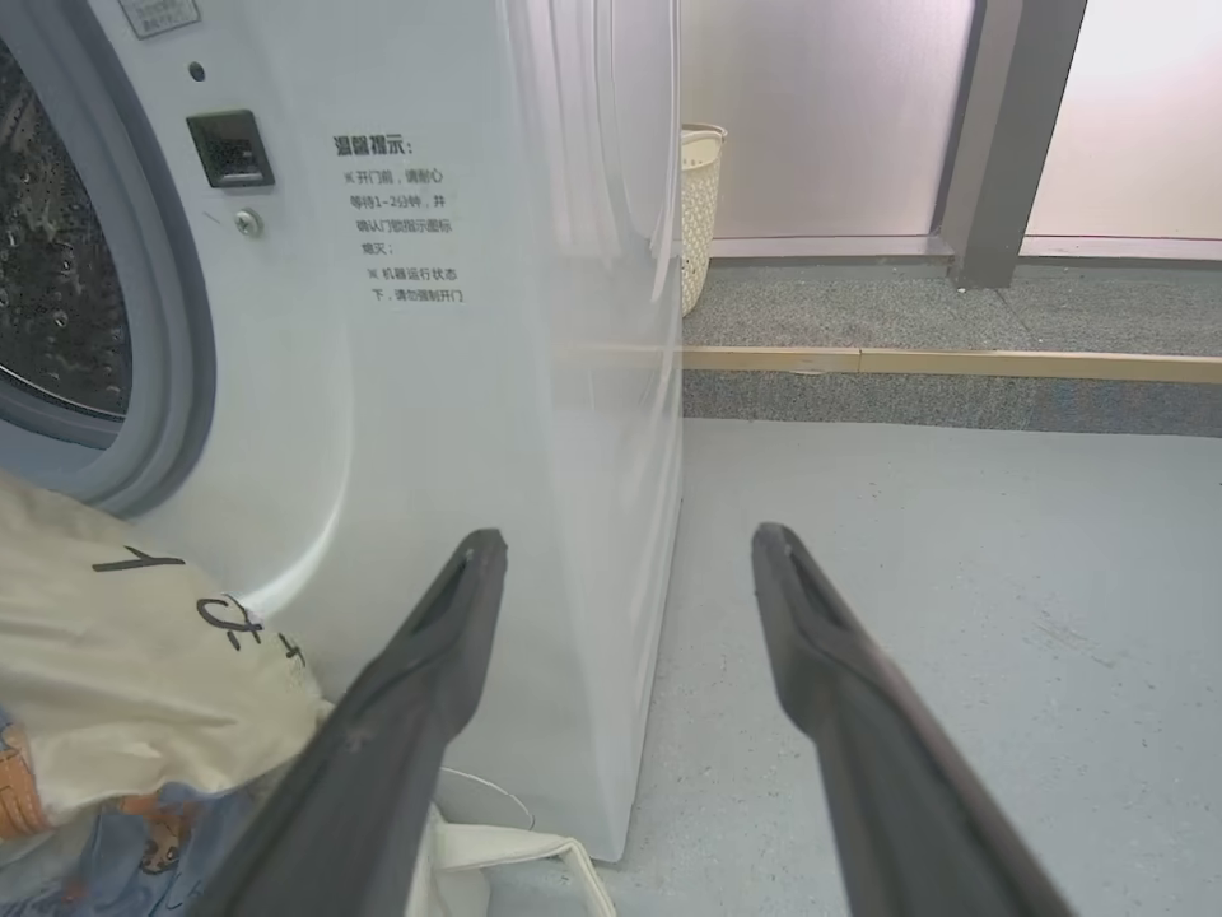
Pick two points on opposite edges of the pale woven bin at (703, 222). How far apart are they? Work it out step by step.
Real span ≈ 22.6 cm
Endpoints: (703, 124), (703, 284)
Apparent span = 284 - 124 = 160 px
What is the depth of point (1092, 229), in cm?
100.2
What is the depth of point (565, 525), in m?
0.243
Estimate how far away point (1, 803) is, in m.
0.181
